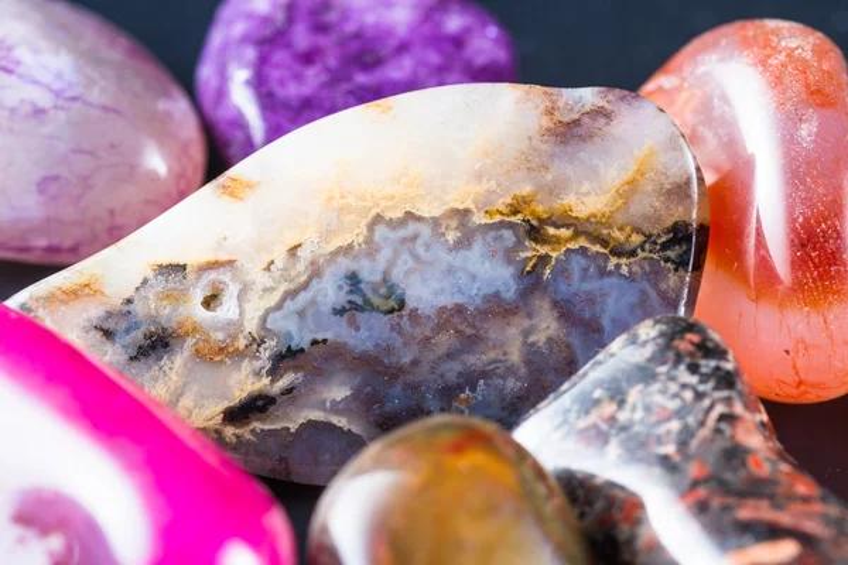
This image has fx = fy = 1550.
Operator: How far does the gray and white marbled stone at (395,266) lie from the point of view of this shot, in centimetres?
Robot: 8.3 centimetres
